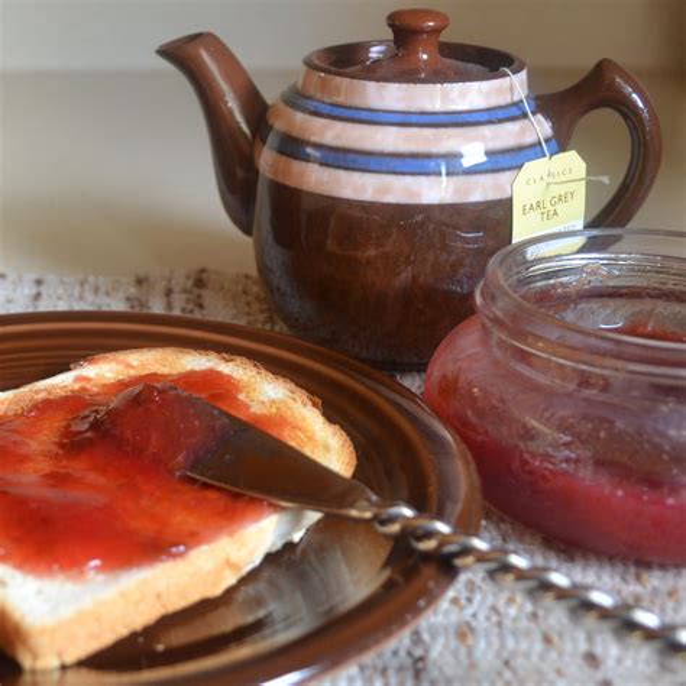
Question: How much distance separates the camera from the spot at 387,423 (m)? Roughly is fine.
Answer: Roughly 0.57 m from the viewpoint.

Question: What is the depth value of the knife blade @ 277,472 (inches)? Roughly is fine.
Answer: It's 21 in away.

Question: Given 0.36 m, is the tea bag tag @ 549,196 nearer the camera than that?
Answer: No

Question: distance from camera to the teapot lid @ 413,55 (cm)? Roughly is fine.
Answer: Around 64 cm.

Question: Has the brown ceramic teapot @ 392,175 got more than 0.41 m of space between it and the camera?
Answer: Yes

